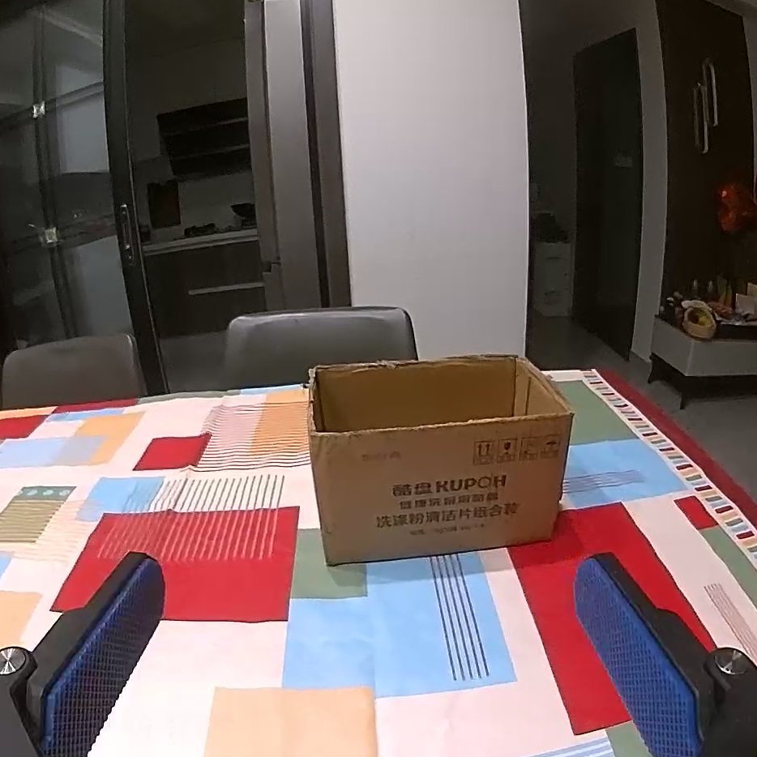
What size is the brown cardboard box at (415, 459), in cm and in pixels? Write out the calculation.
Physical size ~ 22.6 cm
Endpoints: (312, 466), (567, 449)
Apparent size = sqrt((567 - 312)**2 + (466 - 449)**2) = 256 px
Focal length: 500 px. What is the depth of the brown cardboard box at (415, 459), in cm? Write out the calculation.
Distance from the camera = focal length * physical size / apparent size = 500 * 22.6 / 256 = 44.1 cm
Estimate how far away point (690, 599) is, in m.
0.38
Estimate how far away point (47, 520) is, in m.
0.54
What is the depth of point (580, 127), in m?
2.94
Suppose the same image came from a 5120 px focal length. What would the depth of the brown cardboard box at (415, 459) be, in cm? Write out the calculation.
Distance from the camera = focal length * physical size / apparent size = 5120 * 22.6 / 256 = 452.0 cm
